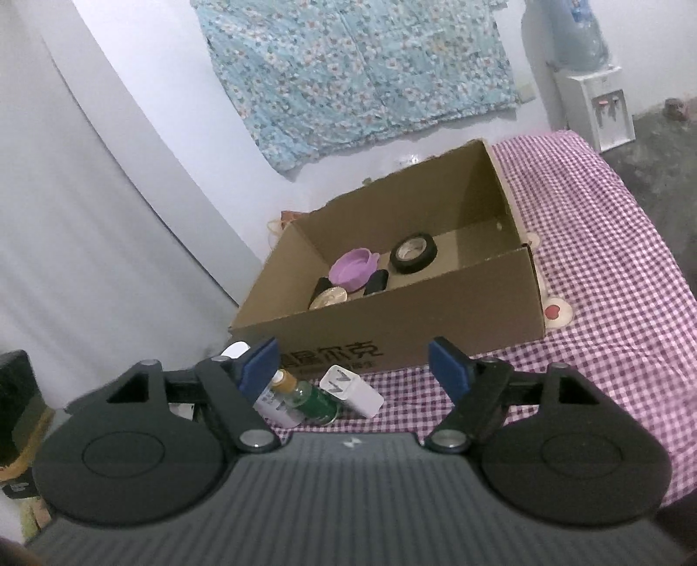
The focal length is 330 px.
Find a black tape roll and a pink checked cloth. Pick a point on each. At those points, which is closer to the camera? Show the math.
Black tape roll: pixel (417, 250), depth ~ 45.5 cm
Pink checked cloth: pixel (603, 258), depth ~ 27.1 cm
Comparison: 27.1 < 45.5
Closer: pink checked cloth
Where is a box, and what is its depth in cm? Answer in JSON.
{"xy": [478, 295], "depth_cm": 23.5}
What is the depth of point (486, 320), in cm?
25.2
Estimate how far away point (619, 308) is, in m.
0.23
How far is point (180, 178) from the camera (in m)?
1.08
